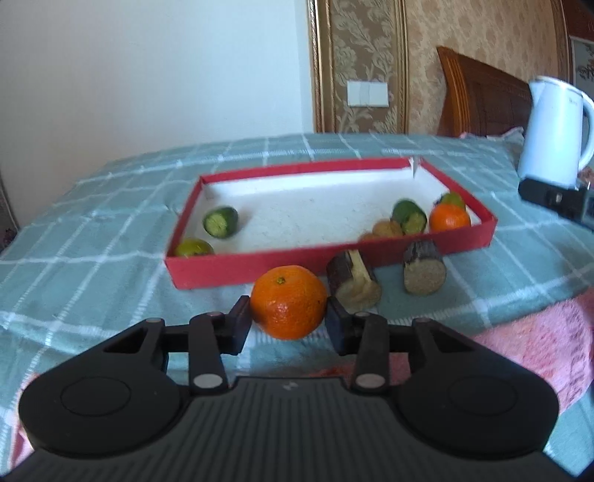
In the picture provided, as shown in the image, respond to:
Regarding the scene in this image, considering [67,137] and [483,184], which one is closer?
[483,184]

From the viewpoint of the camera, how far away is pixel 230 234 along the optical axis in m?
0.274

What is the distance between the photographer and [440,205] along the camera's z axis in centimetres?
25.1

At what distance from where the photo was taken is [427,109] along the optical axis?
3.346ft

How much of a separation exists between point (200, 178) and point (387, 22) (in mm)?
926

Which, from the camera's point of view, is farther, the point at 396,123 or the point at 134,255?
the point at 396,123

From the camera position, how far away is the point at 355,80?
821mm

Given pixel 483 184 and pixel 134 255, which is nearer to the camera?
pixel 134 255

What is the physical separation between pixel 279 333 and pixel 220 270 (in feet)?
0.310

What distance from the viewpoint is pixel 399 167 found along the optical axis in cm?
37.8

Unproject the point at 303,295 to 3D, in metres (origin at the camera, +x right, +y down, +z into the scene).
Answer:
(0.007, 0.029, 0.127)

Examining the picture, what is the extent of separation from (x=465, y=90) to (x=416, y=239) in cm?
114.6

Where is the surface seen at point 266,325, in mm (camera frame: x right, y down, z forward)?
(-11, 44, 127)

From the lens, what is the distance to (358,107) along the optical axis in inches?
34.41

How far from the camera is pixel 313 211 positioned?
0.314 m

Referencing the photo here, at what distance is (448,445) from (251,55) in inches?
38.07

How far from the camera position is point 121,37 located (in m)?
0.581

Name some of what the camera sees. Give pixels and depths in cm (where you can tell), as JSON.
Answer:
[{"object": "pink towel", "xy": [538, 340]}, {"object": "red tray", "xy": [207, 274], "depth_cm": 20.7}, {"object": "orange", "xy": [288, 301], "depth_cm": 12.5}, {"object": "green fruit", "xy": [192, 248], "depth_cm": 21.0}]
